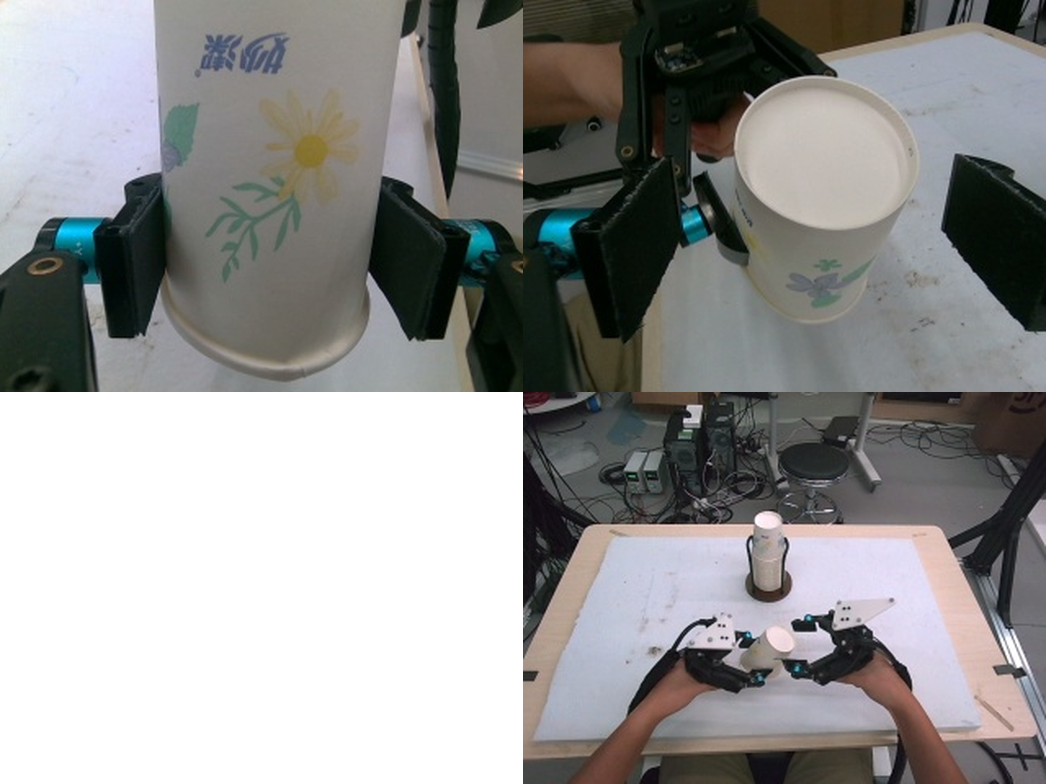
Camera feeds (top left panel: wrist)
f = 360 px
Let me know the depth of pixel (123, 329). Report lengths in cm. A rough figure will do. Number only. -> 8
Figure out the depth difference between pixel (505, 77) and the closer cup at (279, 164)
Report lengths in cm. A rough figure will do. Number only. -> 123
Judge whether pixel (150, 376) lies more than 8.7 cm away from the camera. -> yep
